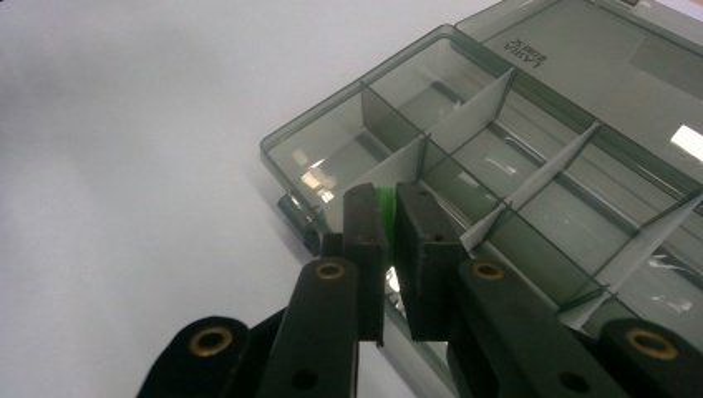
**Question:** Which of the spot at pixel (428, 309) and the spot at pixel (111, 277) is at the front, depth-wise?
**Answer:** spot at pixel (428, 309)

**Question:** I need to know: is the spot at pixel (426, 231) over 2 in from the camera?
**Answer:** Yes.

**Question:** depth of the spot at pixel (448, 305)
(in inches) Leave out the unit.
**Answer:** 3.0

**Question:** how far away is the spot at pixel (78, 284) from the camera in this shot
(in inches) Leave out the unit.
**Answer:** 7.7

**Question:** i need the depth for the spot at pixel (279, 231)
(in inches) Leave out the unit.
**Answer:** 7.9

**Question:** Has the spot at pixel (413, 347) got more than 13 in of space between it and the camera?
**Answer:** No.

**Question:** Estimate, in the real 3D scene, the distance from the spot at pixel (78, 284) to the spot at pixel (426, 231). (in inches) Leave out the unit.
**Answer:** 8.2

